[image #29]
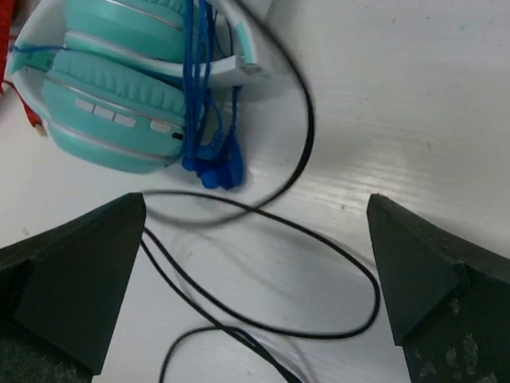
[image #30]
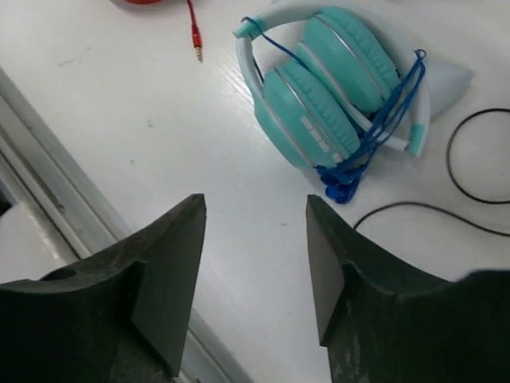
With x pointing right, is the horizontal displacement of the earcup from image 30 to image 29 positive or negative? Negative
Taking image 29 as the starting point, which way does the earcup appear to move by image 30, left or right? Right
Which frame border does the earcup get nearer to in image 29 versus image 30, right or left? Left
